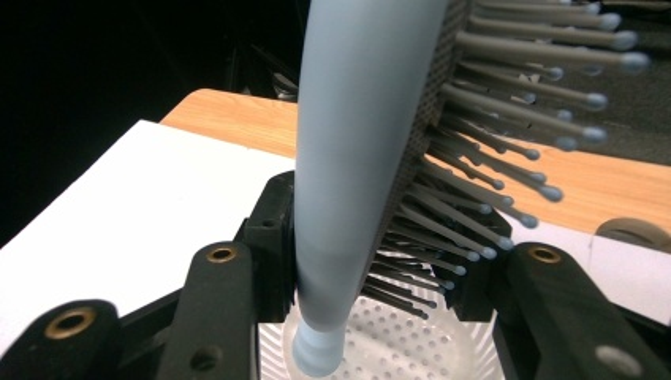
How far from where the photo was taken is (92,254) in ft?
1.087

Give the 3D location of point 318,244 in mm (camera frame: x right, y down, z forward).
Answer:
(-3, 11, 71)

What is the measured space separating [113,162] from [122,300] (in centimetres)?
19.9

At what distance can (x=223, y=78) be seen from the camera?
4.559 feet

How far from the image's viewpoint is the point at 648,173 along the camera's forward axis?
0.917 feet

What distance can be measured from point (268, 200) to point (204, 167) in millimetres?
311

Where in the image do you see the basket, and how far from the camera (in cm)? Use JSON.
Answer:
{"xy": [412, 350], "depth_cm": 21.7}

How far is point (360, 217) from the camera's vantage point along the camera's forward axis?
6.4 cm

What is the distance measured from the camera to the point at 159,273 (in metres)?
0.301

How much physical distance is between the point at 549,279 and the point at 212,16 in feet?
4.734

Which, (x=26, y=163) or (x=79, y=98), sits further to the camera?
(x=79, y=98)

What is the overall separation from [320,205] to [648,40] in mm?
1877

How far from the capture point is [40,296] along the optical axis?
312 mm

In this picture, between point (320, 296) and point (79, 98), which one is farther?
point (79, 98)

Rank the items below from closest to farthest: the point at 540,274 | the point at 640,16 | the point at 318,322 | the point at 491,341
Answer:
the point at 540,274
the point at 318,322
the point at 491,341
the point at 640,16

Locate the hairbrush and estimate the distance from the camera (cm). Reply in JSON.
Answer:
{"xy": [360, 151], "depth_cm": 5.4}

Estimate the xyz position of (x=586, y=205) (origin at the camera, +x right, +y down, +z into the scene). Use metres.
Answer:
(0.203, 0.011, 0.274)

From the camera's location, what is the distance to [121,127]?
42.41 inches

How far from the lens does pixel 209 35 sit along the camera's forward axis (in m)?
1.276
